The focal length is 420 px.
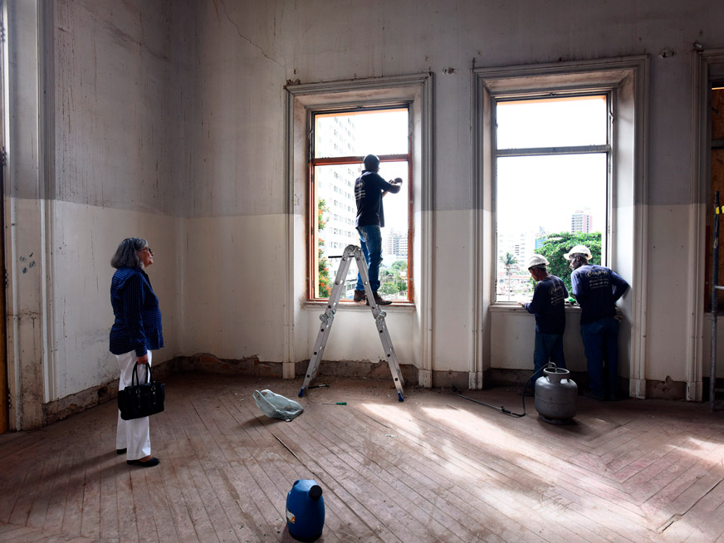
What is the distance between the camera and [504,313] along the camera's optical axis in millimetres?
4495

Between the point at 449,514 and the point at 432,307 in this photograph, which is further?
the point at 432,307

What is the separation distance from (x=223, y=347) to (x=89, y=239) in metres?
1.83

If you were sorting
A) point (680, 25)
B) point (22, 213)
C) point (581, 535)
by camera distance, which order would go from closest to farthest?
point (581, 535) → point (22, 213) → point (680, 25)

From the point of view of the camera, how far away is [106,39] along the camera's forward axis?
3.91 meters

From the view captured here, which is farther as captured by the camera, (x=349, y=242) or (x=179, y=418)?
(x=349, y=242)

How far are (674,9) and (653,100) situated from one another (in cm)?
84

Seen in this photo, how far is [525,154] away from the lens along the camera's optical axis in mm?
4515

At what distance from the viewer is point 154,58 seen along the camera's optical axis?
14.9 feet

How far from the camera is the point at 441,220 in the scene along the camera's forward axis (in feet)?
14.1

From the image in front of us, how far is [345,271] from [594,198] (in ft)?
9.04

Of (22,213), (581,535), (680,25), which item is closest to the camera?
(581,535)

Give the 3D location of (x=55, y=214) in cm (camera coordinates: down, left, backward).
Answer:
(-47, 252, -342)

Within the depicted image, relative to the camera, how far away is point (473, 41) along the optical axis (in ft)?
13.8

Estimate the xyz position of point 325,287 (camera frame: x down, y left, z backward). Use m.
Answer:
(0.19, 0.44, -5.00)

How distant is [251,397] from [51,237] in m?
2.22

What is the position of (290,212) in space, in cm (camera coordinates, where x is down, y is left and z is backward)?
(-66, 79, -460)

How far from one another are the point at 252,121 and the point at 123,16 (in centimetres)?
152

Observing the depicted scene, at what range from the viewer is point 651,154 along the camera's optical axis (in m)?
3.99

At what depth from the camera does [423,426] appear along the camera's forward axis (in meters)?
3.44

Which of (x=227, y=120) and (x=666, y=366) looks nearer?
(x=666, y=366)

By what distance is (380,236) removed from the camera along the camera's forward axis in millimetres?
4450

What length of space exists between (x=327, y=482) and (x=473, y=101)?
12.1ft
